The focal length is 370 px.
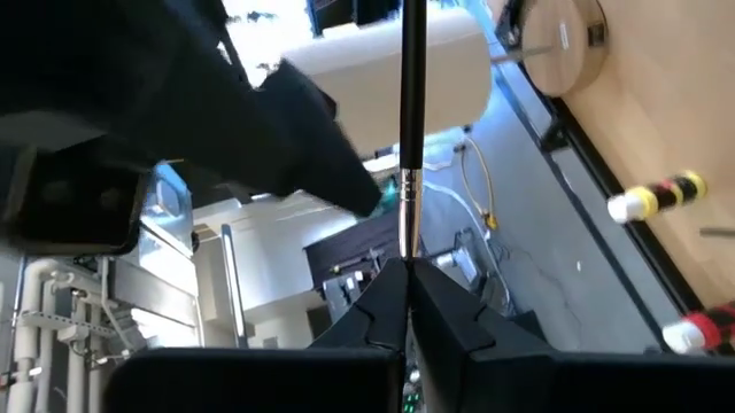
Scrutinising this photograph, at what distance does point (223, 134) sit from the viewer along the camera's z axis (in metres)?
0.080

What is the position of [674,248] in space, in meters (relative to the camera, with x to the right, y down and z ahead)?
(0.385, 0.048, 0.466)

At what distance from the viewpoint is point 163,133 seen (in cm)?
8.0

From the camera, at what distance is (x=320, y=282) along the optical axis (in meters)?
3.699

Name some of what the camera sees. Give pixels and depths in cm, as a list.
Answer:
- handle (408, 104): 9.7 cm
- silvery ferrule (408, 224): 10.2 cm

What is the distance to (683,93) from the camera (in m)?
0.401

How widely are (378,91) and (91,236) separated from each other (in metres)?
0.348

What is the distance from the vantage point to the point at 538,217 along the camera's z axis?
7.609 ft

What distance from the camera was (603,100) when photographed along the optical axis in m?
0.507

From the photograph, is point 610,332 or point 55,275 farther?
point 55,275

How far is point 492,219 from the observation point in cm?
295.5

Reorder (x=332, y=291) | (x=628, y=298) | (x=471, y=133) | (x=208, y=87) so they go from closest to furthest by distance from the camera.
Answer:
(x=208, y=87)
(x=628, y=298)
(x=471, y=133)
(x=332, y=291)

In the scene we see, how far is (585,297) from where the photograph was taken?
207.8 cm

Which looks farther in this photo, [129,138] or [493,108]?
[493,108]

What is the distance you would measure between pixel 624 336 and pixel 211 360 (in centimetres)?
231.1

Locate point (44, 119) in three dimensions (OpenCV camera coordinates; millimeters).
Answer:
(-75, -21, 84)

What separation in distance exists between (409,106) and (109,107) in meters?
0.070

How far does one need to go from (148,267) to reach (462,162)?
9.096 ft
